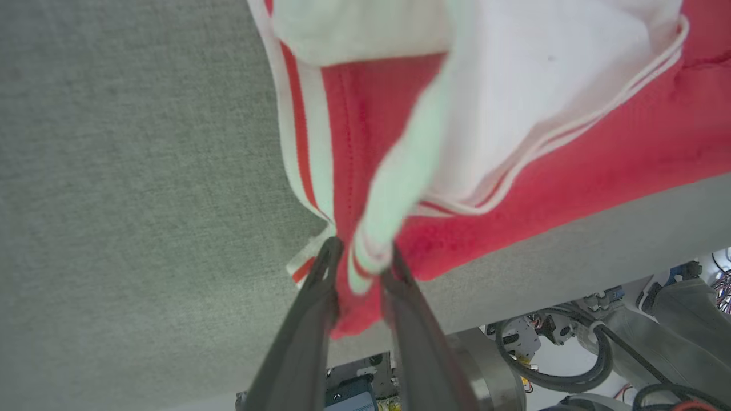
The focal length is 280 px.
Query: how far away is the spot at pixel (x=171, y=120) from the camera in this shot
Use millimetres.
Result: Somewhere near 92 millimetres.
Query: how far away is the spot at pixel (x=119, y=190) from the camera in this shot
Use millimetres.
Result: Somewhere near 97 millimetres.
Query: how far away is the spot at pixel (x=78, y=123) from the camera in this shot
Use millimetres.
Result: Somewhere near 87 millimetres.
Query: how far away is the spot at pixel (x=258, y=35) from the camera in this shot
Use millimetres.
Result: Somewhere near 87 millimetres.
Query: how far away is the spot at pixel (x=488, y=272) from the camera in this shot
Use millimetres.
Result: Somewhere near 163 millimetres.
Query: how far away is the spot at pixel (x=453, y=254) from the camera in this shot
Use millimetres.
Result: Somewhere near 134 millimetres.
